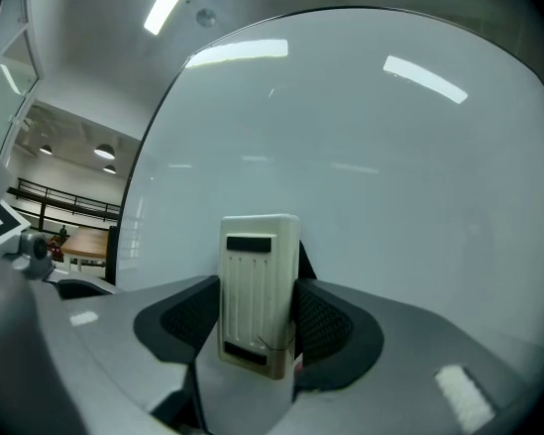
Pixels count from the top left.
I need to know: is the eraser near (258, 291) nearer the camera than the surface at (333, 140) is? Format: JSON -> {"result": true}
Estimate the distance that separates the surface at (331, 96) and the eraser near (258, 291). (Unit: meters) Format: JSON -> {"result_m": 0.221}
Can you see whether the surface at (292, 294) or the surface at (133, 104) is farther from the camera? Format: JSON -> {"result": "surface at (133, 104)"}
